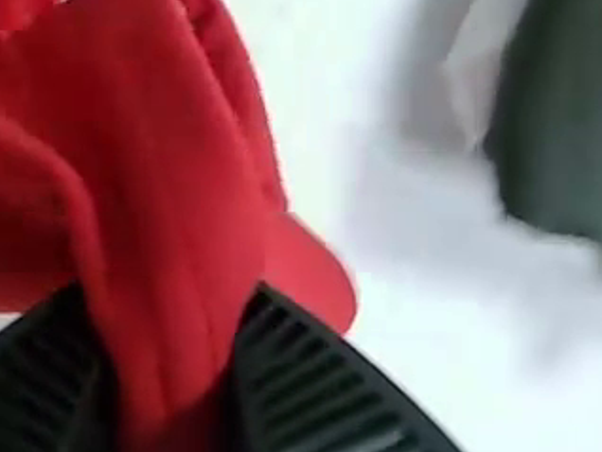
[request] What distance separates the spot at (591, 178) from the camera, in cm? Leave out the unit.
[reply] 22
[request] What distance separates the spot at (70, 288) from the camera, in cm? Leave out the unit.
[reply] 12
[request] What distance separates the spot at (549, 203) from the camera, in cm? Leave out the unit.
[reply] 21
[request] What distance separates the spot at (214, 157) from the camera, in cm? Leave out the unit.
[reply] 12
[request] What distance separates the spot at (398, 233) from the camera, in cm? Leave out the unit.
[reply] 25
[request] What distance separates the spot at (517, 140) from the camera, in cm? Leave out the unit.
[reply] 22
